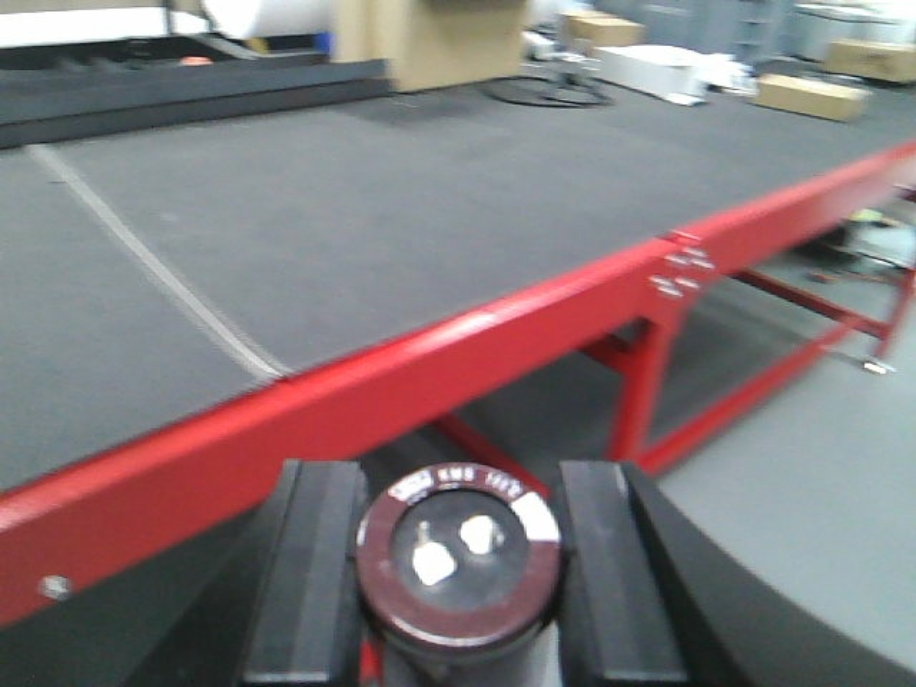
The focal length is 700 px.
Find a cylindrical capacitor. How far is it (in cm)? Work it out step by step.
Pixel: (460, 543)
Edge pixels: (358, 575), (558, 575)
Span in the image = 558 - 358 = 200 px
Physical span: about 2.5 cm
Depth = focal length * physical span / span in the image = 700 * 2.5 / 200 = 8.8 cm
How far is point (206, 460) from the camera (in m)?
0.577
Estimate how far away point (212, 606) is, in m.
0.077
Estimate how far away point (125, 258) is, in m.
0.824
